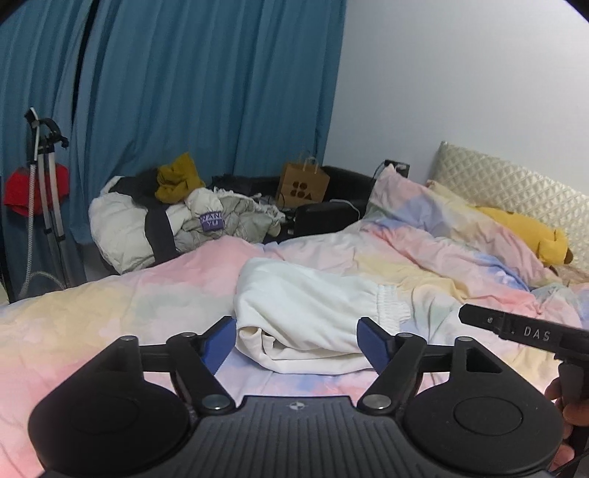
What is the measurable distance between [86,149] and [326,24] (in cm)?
168.3

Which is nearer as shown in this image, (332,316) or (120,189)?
(332,316)

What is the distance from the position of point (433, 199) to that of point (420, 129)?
26.98 inches

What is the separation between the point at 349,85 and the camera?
1619 mm

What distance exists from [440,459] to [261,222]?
1.236 meters

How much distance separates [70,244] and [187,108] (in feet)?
3.150

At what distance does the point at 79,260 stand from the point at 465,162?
2.175 m

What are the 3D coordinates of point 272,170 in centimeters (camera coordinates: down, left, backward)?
(-54.7, 17.4, -169.0)

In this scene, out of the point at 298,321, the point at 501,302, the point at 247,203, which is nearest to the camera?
the point at 298,321

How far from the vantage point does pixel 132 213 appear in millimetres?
1002

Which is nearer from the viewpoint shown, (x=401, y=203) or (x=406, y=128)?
(x=401, y=203)

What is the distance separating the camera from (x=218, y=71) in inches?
48.65

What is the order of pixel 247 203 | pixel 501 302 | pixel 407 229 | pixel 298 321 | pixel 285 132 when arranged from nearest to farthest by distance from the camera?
pixel 298 321 < pixel 501 302 < pixel 407 229 < pixel 247 203 < pixel 285 132

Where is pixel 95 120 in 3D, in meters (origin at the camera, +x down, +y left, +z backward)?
(-0.686, 1.036, -0.977)

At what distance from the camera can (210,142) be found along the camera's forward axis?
1.402 meters

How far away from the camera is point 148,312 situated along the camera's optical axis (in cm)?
49.9

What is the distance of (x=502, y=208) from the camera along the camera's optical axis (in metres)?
1.128

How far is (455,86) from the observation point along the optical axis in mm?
1191

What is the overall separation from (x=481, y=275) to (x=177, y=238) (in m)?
1.154

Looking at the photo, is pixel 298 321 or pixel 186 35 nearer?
pixel 298 321

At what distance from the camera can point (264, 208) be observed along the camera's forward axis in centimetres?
138.3

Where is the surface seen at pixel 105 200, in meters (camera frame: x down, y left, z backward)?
(-0.253, 0.886, -1.015)

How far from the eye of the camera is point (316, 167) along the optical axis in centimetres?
172.7
